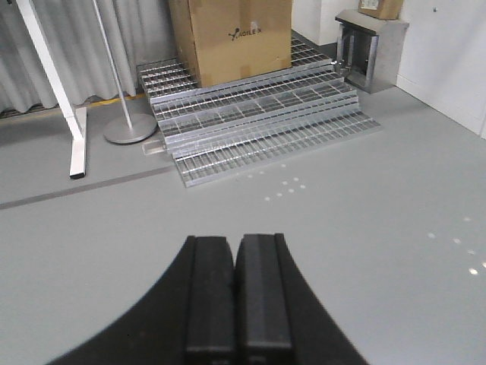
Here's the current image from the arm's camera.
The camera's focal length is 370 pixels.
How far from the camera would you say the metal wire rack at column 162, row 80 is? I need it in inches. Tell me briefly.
76.0 in from the camera.
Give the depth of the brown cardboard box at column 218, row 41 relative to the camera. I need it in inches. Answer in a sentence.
The brown cardboard box at column 218, row 41 sits about 65.9 in away.
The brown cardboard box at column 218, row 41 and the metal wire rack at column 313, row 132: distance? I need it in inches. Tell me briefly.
About 23.7 in apart.
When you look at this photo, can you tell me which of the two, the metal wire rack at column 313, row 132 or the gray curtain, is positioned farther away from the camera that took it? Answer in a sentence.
I think the gray curtain.
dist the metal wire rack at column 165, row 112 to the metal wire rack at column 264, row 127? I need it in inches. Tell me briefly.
About 18.3 in.
